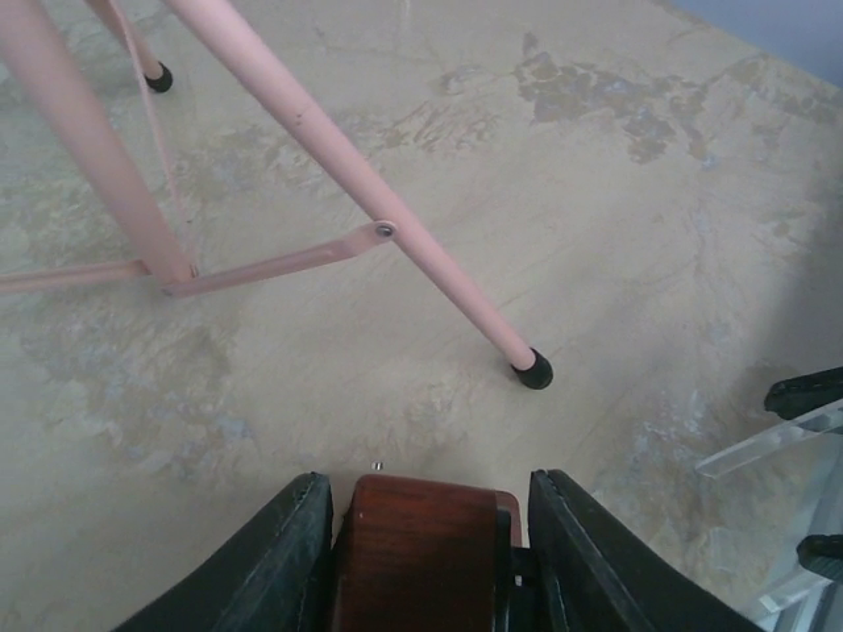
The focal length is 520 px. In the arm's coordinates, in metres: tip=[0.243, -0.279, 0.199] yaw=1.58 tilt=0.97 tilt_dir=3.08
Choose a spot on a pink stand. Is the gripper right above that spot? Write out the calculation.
Pink stand: at (33, 52)
Spot straight below the gripper: (430, 499)
Error right in the image ~ -0.119 m
Error up in the image ~ 0.128 m
Image right, in the arm's axes = (cos(yaw), sin(yaw)) = (cos(1.58), sin(1.58)) = (-0.009, 1.000)
Image up, in the arm's axes = (-sin(yaw), cos(yaw)) = (-1.000, -0.009)
Move = error right * image right + error up * image up = -0.119 * (-0.009, 1.000) + 0.128 * (-1.000, -0.009) = (-0.127, -0.120) m
Goal = tip + move = (0.243, -0.279) + (-0.127, -0.120) = (0.116, -0.399) m
Distance to move = sqrt((-0.127)**2 + (-0.120)**2) = 0.175 m
Lined up (within 0.02 m)? 0.175 >= 0.02, so no
